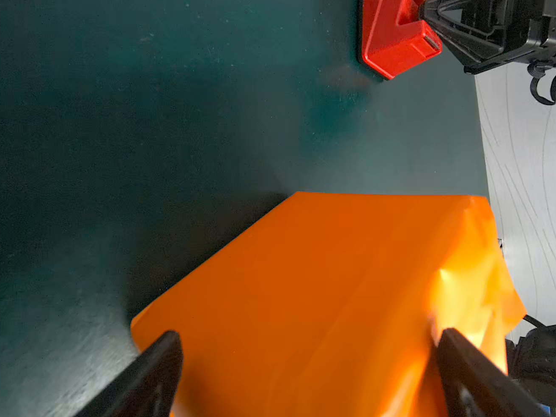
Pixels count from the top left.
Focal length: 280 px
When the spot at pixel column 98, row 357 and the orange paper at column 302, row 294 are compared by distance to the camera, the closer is the orange paper at column 302, row 294.
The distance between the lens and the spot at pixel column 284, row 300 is 119 mm.
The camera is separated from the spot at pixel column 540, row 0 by 199 mm.
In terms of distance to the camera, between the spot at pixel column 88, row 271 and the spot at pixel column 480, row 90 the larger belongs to the spot at pixel column 480, row 90.
